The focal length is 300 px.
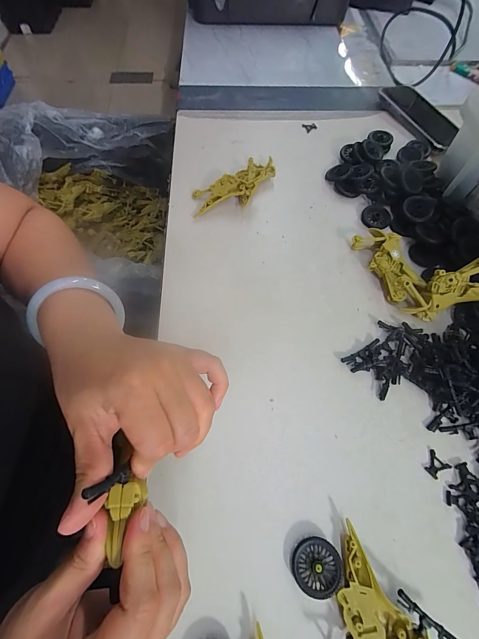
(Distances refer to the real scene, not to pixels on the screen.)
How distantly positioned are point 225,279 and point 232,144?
253 millimetres

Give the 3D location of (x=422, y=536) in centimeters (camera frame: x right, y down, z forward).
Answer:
(15.4, 18.2, 25.0)

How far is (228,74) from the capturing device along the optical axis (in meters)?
0.554

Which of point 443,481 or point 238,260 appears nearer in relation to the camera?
point 443,481

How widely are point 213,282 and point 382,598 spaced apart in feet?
1.046

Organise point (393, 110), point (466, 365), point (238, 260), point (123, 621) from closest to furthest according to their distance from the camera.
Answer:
point (123, 621) → point (466, 365) → point (238, 260) → point (393, 110)

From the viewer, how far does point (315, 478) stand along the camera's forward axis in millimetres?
269

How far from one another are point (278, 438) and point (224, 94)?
1.849 feet

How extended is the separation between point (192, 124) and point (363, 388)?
471mm

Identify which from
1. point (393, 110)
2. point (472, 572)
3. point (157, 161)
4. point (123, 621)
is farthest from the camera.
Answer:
point (157, 161)

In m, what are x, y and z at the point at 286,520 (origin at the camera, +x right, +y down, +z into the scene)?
(0.040, 0.171, 0.254)

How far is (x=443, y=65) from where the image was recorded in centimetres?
57.1

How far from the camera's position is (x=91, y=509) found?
5.72 inches

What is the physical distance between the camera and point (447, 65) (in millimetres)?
568

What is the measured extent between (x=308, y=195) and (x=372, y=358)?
0.248 metres

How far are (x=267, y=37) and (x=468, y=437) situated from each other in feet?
2.598

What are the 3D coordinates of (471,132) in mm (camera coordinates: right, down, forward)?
(286, -231, 368)

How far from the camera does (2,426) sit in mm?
327

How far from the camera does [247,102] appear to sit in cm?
51.0

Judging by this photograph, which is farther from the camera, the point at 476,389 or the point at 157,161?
the point at 157,161

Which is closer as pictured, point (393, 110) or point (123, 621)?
point (123, 621)

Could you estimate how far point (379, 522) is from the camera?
0.832 ft

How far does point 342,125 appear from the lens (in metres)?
0.493
